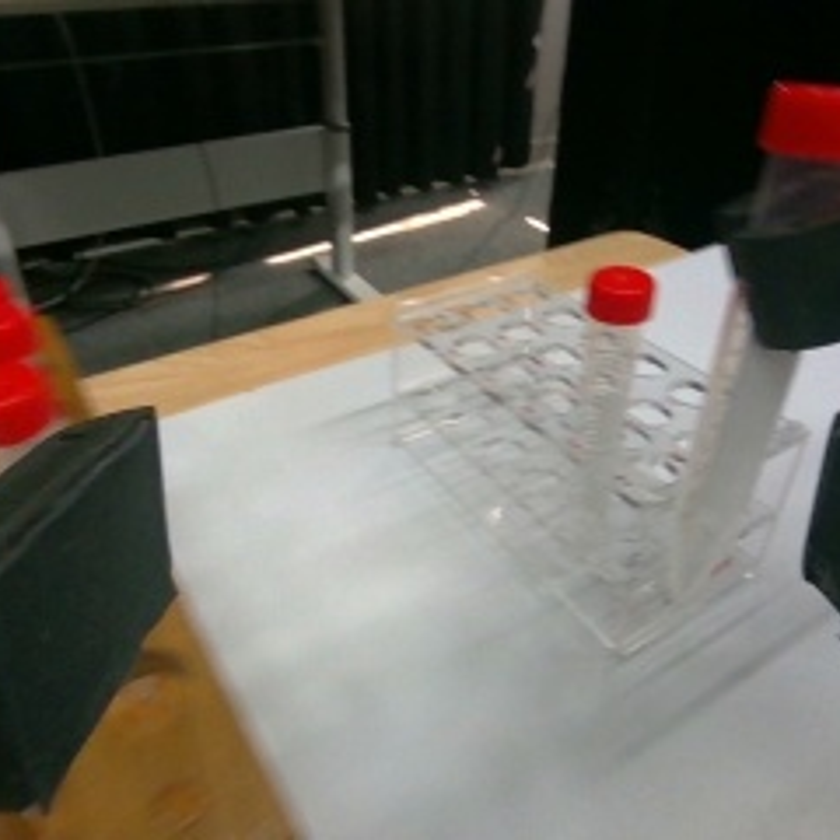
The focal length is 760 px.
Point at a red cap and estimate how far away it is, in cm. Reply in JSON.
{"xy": [831, 124], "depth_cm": 12.5}
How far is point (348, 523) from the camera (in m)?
0.33
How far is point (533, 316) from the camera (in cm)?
33.6
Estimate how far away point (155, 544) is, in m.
0.09
